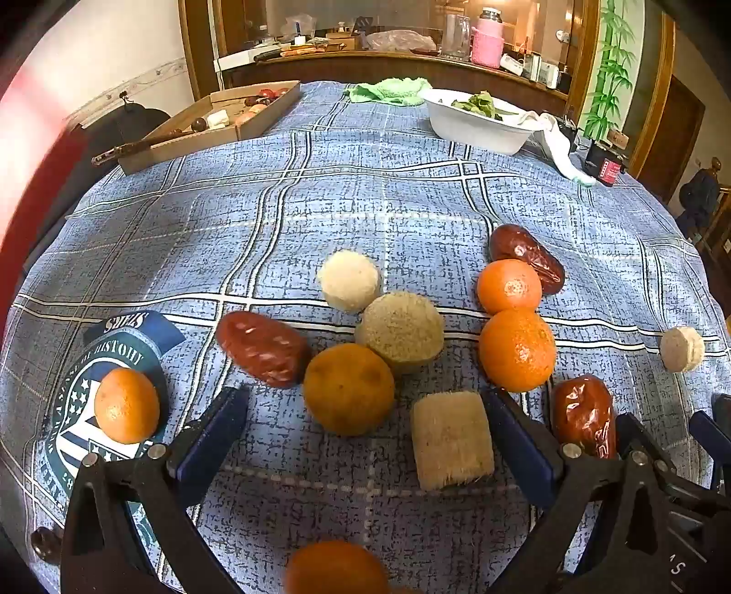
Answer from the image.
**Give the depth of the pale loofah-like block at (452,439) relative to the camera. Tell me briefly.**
Depth: 3.1 inches.

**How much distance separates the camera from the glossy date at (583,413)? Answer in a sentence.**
It's about 3.2 inches away.

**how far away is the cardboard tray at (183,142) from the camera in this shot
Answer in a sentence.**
That's 9.1 inches.

